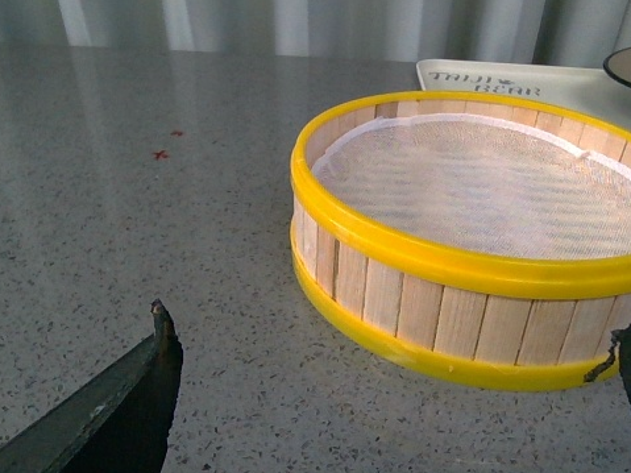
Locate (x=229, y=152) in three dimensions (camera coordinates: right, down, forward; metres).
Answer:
(-0.071, -0.070, 0.445)

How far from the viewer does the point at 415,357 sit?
23.4 centimetres

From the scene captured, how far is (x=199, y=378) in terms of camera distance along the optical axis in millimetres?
236

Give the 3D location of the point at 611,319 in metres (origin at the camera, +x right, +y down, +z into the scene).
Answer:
(0.125, 0.035, 0.213)

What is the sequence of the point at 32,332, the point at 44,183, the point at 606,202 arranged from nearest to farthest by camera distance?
the point at 32,332 < the point at 606,202 < the point at 44,183

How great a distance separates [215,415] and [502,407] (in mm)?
121

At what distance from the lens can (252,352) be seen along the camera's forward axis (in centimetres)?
24.9

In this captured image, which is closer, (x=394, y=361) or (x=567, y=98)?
(x=394, y=361)

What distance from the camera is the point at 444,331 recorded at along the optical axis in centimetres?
22.2

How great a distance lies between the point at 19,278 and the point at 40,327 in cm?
4.8

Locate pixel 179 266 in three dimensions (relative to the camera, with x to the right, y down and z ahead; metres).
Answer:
(-0.078, 0.017, 0.307)

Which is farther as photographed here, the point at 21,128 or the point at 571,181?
the point at 21,128

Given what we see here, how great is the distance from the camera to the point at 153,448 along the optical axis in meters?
0.089

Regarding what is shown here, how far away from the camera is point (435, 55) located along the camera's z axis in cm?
71.5

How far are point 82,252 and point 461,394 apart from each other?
0.230 meters

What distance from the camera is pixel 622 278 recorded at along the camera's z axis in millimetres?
201

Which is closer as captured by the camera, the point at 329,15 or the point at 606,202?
the point at 606,202

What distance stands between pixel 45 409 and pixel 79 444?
0.584 feet

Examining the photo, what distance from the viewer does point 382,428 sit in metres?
0.213

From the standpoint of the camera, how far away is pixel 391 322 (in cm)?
23.4

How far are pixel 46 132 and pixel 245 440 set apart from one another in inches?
15.08

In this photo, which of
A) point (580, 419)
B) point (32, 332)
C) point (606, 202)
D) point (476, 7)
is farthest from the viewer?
point (476, 7)

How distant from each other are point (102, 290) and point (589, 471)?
0.809 ft
